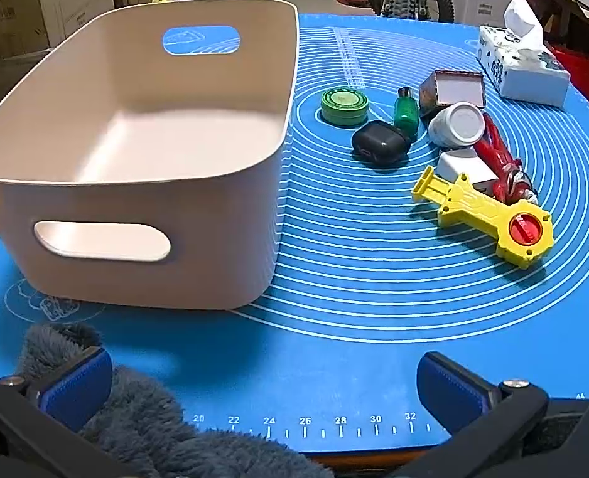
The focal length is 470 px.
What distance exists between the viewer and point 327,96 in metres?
0.458

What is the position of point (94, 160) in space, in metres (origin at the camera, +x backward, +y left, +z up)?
(-0.400, 0.184, 0.073)

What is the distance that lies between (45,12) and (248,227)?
2.993ft

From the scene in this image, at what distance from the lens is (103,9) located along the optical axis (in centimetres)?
108.6

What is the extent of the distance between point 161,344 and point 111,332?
0.036 m

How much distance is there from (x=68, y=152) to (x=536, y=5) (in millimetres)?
1400

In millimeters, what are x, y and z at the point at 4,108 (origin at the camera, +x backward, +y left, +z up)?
(-272, 200, 92)

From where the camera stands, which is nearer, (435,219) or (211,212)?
(211,212)

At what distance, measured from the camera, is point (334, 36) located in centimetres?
63.5

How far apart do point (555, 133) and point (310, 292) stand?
1.184 ft

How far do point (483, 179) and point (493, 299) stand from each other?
0.351 feet

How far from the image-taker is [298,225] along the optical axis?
13.86 inches

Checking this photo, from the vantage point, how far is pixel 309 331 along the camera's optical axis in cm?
28.4

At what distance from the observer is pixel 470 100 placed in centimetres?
41.7

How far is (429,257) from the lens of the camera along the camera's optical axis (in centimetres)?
32.8

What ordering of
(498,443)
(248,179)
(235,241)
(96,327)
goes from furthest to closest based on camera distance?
(96,327) → (235,241) → (248,179) → (498,443)

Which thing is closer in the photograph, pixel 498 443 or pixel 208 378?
pixel 498 443

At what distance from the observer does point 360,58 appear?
1.892ft

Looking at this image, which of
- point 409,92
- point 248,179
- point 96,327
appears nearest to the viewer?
point 248,179

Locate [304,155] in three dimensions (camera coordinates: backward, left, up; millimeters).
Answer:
(-416, -10, 74)

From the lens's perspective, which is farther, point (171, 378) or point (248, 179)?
point (171, 378)

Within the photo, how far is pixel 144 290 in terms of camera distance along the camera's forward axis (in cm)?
27.0

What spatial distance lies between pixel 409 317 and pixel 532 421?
215 millimetres
